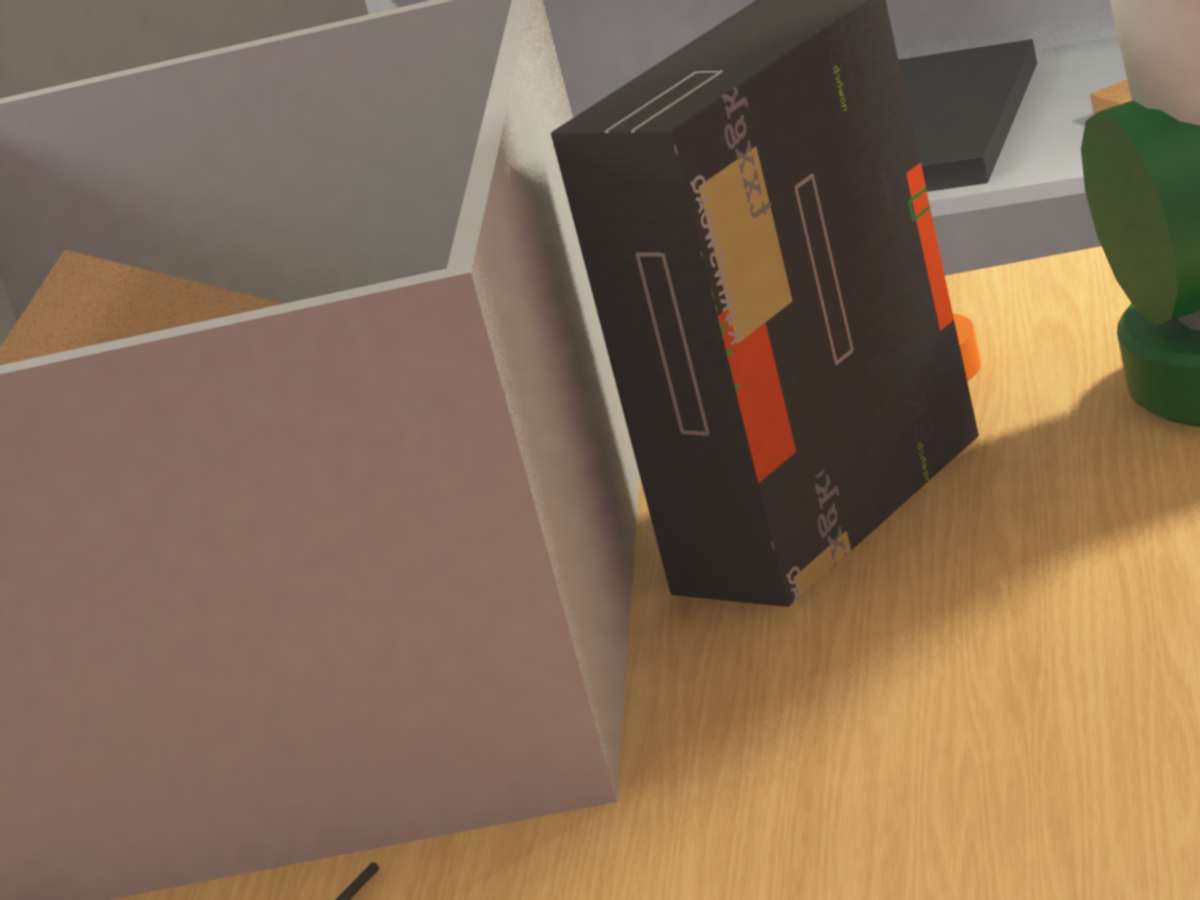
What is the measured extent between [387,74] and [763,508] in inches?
12.91

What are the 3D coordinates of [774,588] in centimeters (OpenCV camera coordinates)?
(7.3, 5.8, 133.5)

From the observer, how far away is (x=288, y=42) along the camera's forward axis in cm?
151.1

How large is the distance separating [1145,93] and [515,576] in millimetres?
382

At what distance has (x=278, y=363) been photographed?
1154 millimetres

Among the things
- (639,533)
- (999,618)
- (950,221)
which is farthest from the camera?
(950,221)

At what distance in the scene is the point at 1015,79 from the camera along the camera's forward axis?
2.40m

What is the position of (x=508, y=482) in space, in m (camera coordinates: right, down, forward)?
(-0.033, 0.012, 1.169)

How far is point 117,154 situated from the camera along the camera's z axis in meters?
1.54

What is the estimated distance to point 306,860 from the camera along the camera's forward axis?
123.6 cm

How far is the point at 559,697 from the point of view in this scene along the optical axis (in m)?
1.20

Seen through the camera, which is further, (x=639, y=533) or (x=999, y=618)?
(x=639, y=533)

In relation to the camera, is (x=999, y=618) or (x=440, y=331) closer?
(x=440, y=331)

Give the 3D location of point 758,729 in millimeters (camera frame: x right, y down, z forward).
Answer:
(62, 109, 1245)

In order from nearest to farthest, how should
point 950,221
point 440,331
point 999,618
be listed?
point 440,331 < point 999,618 < point 950,221

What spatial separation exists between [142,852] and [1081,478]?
0.43 m

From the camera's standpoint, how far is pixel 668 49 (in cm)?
258.2

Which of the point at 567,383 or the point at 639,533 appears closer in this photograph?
the point at 567,383

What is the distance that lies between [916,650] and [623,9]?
54.18 inches

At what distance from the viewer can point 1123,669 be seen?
1219mm

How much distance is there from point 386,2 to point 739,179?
1.04 metres

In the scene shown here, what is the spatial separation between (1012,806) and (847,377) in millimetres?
270

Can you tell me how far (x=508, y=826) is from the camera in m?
1.22
